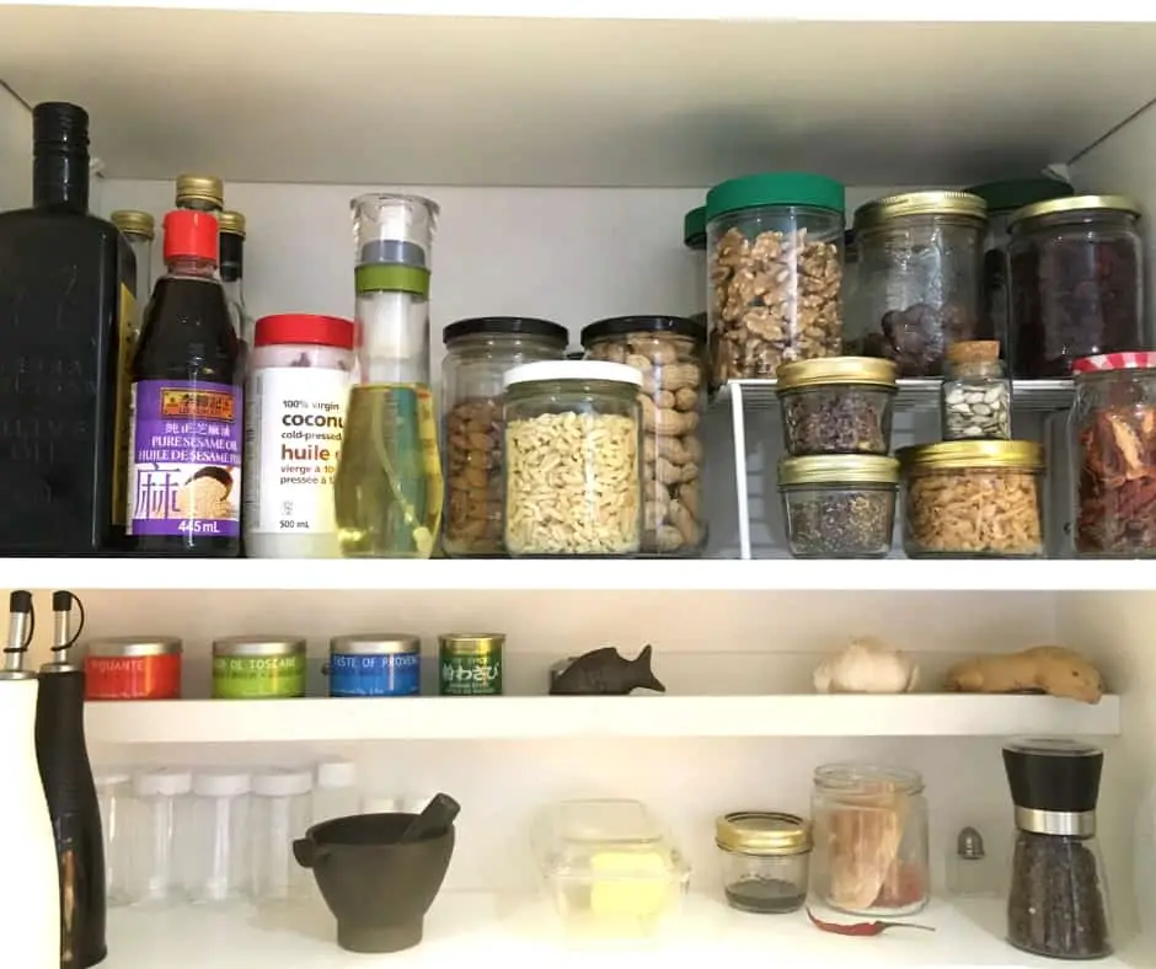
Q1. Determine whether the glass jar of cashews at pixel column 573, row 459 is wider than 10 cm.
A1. no

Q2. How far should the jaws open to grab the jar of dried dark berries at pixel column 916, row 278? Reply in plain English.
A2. The jar of dried dark berries at pixel column 916, row 278 measures 7.9 cm across.

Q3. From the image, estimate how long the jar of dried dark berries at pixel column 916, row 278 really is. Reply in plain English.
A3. A ruler laid along the jar of dried dark berries at pixel column 916, row 278 would read about 11.9 cm.

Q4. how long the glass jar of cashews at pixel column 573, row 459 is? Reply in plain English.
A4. The overall length of the glass jar of cashews at pixel column 573, row 459 works out to 11.5 cm.

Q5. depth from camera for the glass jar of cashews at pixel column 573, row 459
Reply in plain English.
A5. The z-distance from the camera to the glass jar of cashews at pixel column 573, row 459 is 107.3 cm.

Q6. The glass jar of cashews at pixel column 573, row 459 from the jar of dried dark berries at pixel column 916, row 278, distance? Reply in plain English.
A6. The real-world distance between the glass jar of cashews at pixel column 573, row 459 and the jar of dried dark berries at pixel column 916, row 278 is approximately 26.7 cm.

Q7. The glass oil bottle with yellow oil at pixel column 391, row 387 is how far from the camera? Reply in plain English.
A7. The depth of the glass oil bottle with yellow oil at pixel column 391, row 387 is 109.5 cm.

